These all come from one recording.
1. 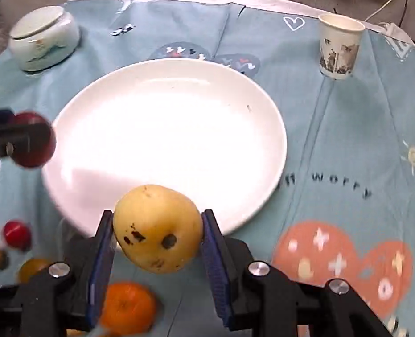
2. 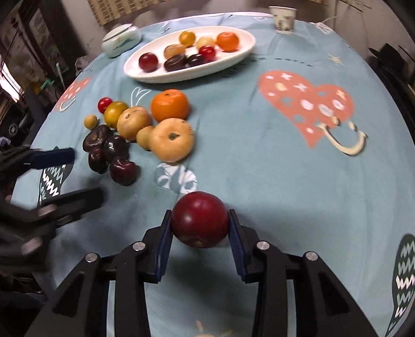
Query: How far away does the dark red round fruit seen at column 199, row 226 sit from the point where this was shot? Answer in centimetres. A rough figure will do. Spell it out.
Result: nine centimetres
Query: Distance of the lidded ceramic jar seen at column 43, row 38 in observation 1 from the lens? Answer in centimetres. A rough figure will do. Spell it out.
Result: thirty-four centimetres
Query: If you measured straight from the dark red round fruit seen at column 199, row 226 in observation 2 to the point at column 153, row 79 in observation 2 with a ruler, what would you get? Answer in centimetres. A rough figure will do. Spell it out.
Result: twenty-one centimetres
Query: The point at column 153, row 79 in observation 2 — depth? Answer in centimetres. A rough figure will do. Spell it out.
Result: twenty-one centimetres
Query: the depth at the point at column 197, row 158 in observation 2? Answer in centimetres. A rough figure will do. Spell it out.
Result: seventeen centimetres
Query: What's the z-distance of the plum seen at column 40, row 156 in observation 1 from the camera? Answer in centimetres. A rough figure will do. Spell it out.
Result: sixteen centimetres
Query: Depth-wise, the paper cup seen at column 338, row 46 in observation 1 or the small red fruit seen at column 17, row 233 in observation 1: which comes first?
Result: the small red fruit
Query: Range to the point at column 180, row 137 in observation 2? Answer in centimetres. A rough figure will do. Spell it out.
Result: sixteen centimetres
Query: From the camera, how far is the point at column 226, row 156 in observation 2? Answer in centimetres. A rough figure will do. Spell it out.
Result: seventeen centimetres
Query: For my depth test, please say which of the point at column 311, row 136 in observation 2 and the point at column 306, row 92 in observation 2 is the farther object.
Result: the point at column 306, row 92 in observation 2
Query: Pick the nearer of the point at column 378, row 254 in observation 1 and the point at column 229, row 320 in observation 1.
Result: the point at column 229, row 320 in observation 1
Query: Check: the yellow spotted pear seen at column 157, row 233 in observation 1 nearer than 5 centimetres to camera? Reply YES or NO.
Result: NO
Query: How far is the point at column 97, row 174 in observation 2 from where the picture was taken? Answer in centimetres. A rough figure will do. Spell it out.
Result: eighteen centimetres
